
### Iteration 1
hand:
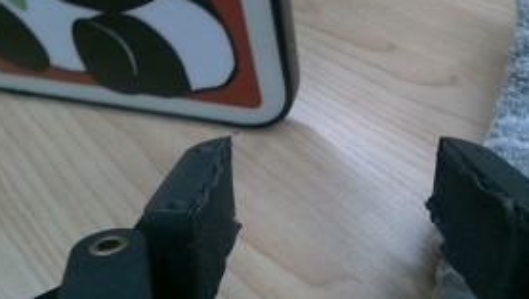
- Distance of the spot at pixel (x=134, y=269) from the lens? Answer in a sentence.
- The depth at the spot at pixel (x=134, y=269) is 6.2cm.

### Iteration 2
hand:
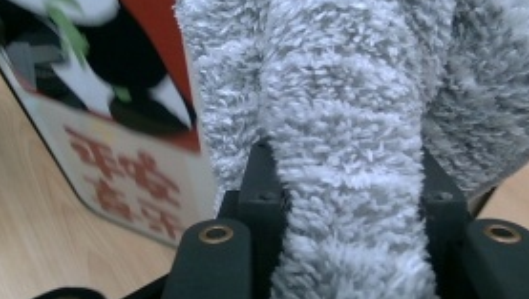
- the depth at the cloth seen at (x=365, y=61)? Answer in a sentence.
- From the lens, the cloth seen at (x=365, y=61) is about 7.8cm away.
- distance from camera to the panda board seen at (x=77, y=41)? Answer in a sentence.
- The photo places the panda board seen at (x=77, y=41) at a depth of 22.7cm.
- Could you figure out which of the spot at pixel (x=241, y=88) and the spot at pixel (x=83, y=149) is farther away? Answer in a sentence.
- Ranking the spot at pixel (x=241, y=88) and the spot at pixel (x=83, y=149) by depth, the farther comes out as the spot at pixel (x=83, y=149).

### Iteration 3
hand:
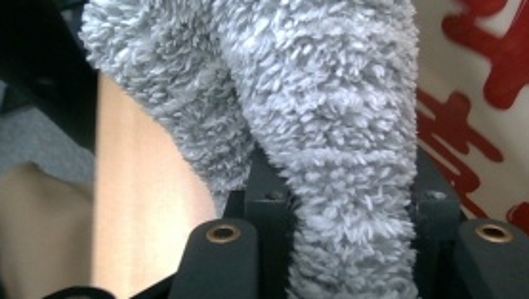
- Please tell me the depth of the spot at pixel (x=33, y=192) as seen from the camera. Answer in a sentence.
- The spot at pixel (x=33, y=192) sits 25.3cm from the camera.
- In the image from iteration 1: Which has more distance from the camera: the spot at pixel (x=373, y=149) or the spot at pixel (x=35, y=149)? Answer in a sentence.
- Comparing how far the spot at pixel (x=35, y=149) and the spot at pixel (x=373, y=149) are from the camera, the farther is the spot at pixel (x=35, y=149).
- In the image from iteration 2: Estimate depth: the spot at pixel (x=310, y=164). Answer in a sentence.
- The distance from the camera to the spot at pixel (x=310, y=164) comes out to 8.0cm.
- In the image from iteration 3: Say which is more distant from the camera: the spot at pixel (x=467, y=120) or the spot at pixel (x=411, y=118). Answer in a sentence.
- Between the spot at pixel (x=467, y=120) and the spot at pixel (x=411, y=118), the one lying at greater depth is the spot at pixel (x=467, y=120).
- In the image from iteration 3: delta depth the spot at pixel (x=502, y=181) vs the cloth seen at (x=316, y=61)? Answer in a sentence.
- The distance from the camera to the spot at pixel (x=502, y=181) minus the distance to the cloth seen at (x=316, y=61) comes out to 4.3cm.
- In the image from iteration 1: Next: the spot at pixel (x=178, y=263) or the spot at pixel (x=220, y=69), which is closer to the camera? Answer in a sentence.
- In the depth comparison of the spot at pixel (x=178, y=263) and the spot at pixel (x=220, y=69), the closer one is the spot at pixel (x=178, y=263).
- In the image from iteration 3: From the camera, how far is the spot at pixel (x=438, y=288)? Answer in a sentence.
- The spot at pixel (x=438, y=288) is at a depth of 7.6cm.
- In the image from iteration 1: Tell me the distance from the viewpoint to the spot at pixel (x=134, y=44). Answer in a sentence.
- Measured from the camera, the spot at pixel (x=134, y=44) is 17.6cm away.
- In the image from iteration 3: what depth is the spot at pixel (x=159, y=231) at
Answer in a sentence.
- Measured from the camera, the spot at pixel (x=159, y=231) is 22.4cm away.
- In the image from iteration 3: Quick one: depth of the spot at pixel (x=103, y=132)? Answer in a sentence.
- The spot at pixel (x=103, y=132) is at a depth of 26.6cm.
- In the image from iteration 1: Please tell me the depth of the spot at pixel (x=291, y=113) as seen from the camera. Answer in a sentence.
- The depth at the spot at pixel (x=291, y=113) is 18.9cm.
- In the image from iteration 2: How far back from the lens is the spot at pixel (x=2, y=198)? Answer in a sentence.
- The depth of the spot at pixel (x=2, y=198) is 43.1cm.
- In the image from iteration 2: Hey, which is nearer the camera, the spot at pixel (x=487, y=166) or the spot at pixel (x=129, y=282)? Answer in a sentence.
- Of the spot at pixel (x=487, y=166) and the spot at pixel (x=129, y=282), the camera is closer to the spot at pixel (x=487, y=166).
